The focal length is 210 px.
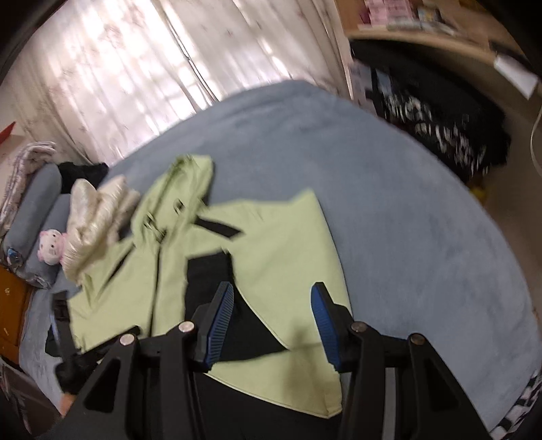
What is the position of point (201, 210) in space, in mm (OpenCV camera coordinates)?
(-152, -47, 430)

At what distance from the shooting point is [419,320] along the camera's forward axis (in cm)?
18.1

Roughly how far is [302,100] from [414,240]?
63.9cm

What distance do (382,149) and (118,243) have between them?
26.89 inches

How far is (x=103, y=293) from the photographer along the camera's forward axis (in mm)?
373

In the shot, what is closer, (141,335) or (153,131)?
(141,335)

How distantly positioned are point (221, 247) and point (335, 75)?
1.131 metres

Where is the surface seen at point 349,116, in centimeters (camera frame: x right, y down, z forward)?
(21.7, -32.6, 49.2)

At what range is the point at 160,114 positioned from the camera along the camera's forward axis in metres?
1.045

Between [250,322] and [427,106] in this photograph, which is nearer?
[250,322]

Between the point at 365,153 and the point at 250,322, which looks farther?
the point at 365,153

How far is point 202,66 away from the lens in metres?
0.868

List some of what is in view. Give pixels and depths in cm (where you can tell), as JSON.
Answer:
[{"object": "pink plush", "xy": [50, 250]}, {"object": "blue bed", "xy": [389, 189], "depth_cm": 30.9}, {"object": "wooden shelf", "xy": [423, 30]}, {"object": "curtains", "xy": [152, 68]}]

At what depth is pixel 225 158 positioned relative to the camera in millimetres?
541

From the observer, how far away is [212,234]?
380mm

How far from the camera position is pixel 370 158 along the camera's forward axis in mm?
367

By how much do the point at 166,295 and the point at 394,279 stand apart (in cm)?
36.3

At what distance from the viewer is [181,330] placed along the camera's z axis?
2.79 inches
